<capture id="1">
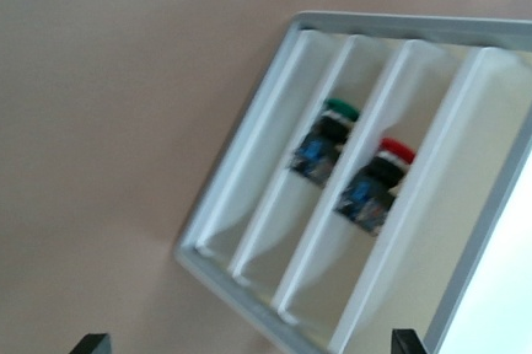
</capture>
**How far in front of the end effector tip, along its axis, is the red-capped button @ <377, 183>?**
Approximately 22.7 centimetres.

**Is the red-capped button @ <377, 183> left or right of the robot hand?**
Right.

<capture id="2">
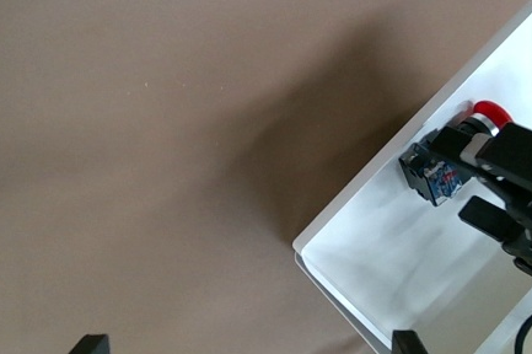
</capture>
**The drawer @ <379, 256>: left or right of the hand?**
Right.

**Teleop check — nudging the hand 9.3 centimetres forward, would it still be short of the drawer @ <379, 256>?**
Yep.

